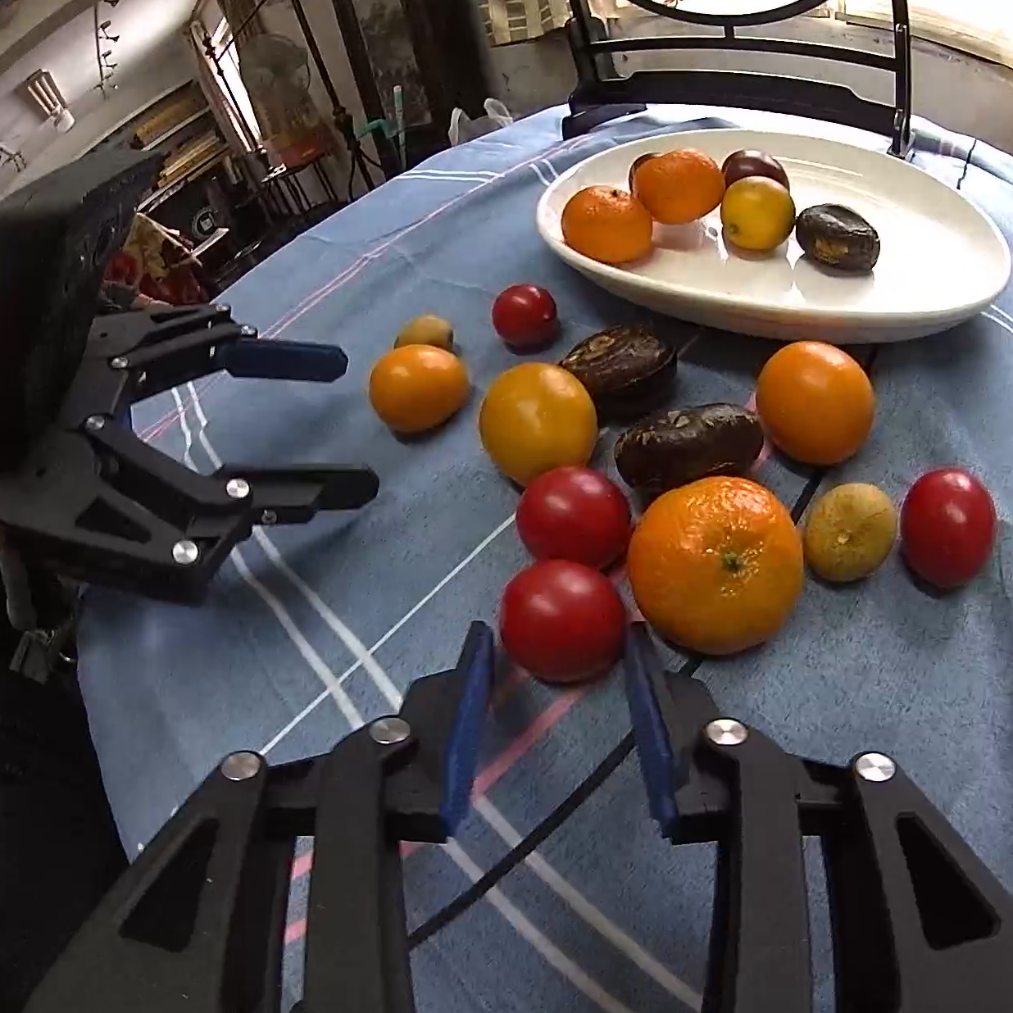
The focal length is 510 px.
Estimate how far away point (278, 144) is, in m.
1.987
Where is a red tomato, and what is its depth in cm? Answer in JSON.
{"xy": [950, 518], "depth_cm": 10.2}
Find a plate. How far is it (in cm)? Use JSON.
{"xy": [946, 259], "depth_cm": 18.4}
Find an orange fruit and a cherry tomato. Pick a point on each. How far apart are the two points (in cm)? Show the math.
Orange fruit: pixel (713, 563), depth ≈ 10.4 cm
Cherry tomato: pixel (572, 515), depth ≈ 12.7 cm
Difference across the image ≈ 3.1 cm
Depth difference = 12.7 - 10.4 = 2.3 cm
Distance = √(difference across the image² + depth difference²) = √(3.1² + 2.3²) = 3.9 cm
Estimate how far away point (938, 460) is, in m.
0.132
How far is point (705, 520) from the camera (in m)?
0.108
